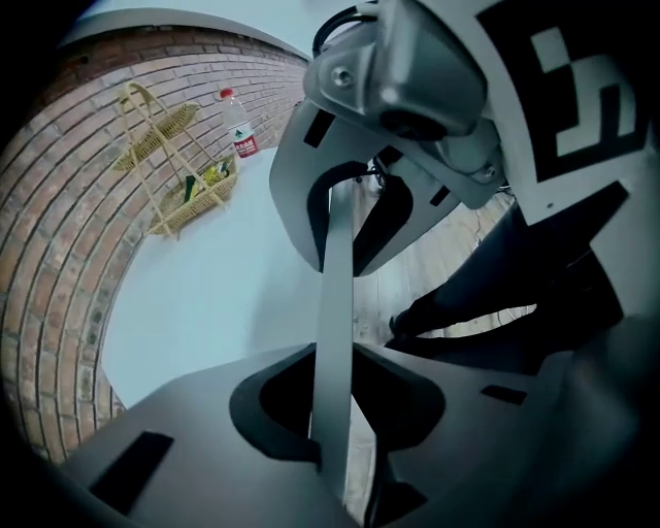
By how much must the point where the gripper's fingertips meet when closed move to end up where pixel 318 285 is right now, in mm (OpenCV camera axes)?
(-25, -33, 71)

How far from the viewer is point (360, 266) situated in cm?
12.5

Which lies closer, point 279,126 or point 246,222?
point 246,222

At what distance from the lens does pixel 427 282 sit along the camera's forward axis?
903 mm

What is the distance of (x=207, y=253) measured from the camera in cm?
22.7

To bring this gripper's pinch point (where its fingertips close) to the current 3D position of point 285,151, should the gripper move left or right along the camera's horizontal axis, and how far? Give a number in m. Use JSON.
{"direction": "left", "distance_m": 0.030}

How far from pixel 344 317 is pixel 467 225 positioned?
1.623 metres

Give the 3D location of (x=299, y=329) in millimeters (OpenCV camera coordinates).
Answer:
(-36, 66, 159)

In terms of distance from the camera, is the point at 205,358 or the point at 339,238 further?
the point at 205,358

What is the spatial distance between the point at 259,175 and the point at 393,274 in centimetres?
87.5

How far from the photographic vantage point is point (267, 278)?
0.192 metres

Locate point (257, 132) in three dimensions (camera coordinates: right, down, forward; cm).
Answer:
(-49.0, -88.0, 76.5)

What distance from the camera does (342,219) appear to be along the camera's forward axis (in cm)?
11.3

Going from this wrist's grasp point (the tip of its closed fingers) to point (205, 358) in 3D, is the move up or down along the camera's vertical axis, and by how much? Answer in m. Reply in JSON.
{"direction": "down", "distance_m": 0.060}

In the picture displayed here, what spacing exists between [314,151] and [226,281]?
0.211 meters

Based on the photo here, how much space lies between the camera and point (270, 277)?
0.631 ft

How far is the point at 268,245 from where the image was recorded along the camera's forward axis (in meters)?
0.218

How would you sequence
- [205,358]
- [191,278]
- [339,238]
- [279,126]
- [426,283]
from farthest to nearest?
[279,126] → [426,283] → [191,278] → [205,358] → [339,238]

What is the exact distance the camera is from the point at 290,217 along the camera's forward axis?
90 millimetres

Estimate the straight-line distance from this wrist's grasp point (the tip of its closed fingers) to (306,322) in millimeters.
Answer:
63

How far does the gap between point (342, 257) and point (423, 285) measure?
97.8 centimetres

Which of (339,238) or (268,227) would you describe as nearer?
(339,238)

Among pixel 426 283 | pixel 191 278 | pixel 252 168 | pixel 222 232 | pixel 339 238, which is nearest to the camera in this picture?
pixel 339 238

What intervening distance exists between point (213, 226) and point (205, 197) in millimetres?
62

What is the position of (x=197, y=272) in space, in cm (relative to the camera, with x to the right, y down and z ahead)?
(-22.4, 0.8, 21.1)

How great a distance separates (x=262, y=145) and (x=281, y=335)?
4.002ft

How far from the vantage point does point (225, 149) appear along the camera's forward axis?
22.13 inches
